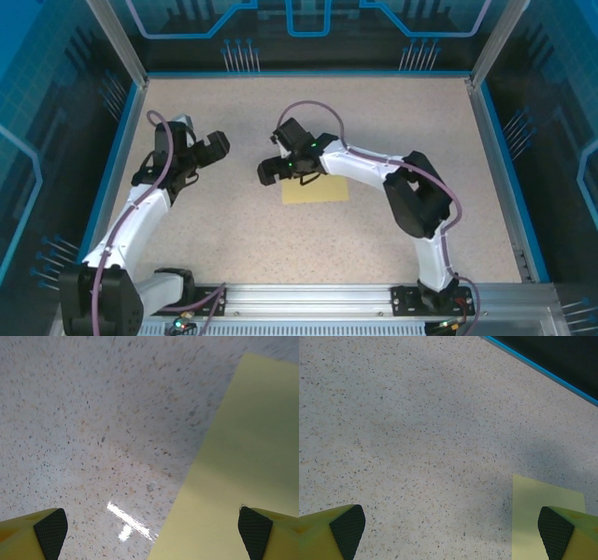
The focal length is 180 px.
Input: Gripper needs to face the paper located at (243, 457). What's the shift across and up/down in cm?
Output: Translate 6.8cm to the right and 0.7cm up.
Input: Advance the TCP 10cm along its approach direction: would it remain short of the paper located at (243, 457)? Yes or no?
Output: No
